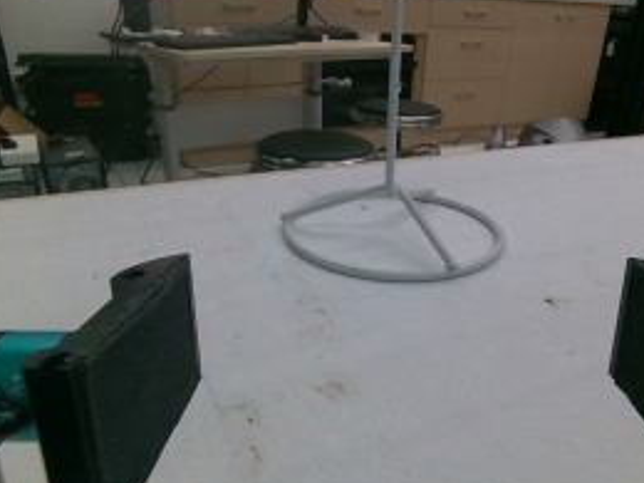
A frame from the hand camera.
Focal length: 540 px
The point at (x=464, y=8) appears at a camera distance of 2363 mm.
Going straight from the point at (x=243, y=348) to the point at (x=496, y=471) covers 114 mm.
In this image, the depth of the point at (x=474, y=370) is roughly 217 mm.
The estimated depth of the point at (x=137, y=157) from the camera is 2657 mm.
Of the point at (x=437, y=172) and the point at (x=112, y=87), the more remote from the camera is the point at (x=112, y=87).
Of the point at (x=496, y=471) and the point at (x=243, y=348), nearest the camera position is the point at (x=496, y=471).
